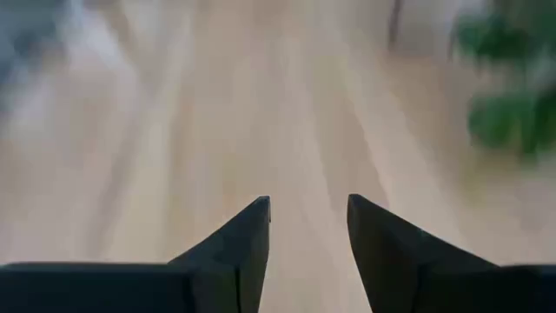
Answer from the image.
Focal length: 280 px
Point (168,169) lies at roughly 10.7in from the camera.
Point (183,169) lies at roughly 10.7in from the camera.
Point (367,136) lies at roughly 11.1in from the camera.
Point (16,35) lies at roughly 17.8in from the camera.
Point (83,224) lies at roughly 9.5in from the camera.
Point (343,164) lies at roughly 10.4in from the camera.
